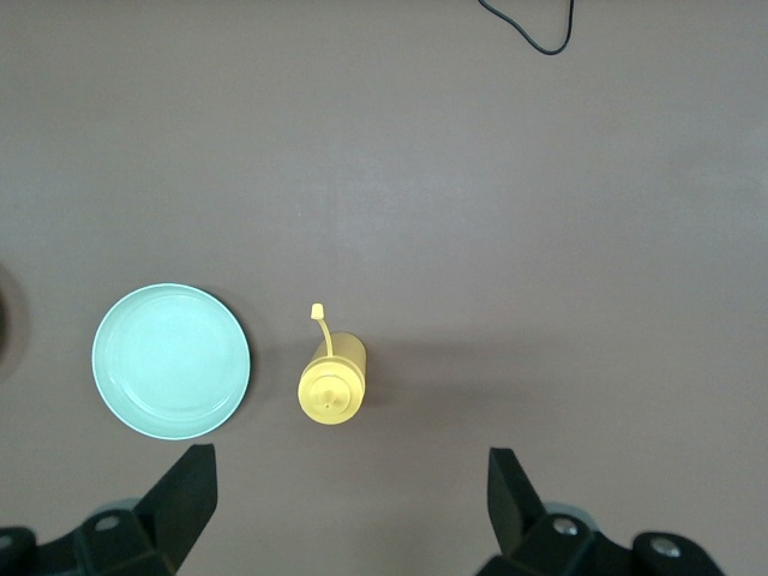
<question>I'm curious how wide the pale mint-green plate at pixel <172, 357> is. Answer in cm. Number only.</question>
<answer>19.7</answer>
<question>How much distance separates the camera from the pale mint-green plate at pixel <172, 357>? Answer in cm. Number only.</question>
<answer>59.2</answer>
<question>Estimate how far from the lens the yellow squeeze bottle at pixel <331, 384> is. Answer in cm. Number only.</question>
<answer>42.9</answer>
